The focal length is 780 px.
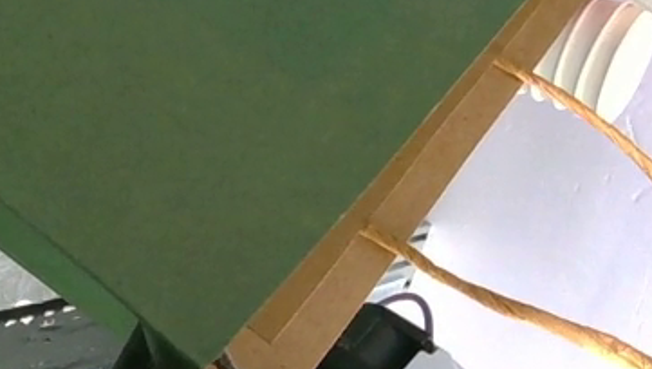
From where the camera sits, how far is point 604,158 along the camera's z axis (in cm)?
82.5

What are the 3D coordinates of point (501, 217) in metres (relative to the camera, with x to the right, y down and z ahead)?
(0.181, 0.037, 0.883)

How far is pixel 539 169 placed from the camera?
0.857 metres

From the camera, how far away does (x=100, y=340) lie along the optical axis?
0.520 metres

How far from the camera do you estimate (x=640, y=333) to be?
0.817m

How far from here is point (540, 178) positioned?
33.79 inches

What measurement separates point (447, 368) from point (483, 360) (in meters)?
0.345

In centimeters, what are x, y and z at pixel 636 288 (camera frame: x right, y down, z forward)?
(29.4, 10.2, 81.7)

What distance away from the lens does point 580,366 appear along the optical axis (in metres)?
0.854

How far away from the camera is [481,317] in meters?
0.905

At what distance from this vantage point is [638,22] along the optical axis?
0.585m

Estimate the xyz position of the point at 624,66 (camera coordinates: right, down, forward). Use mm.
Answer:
(205, -82, 601)

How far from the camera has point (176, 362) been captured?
102 millimetres
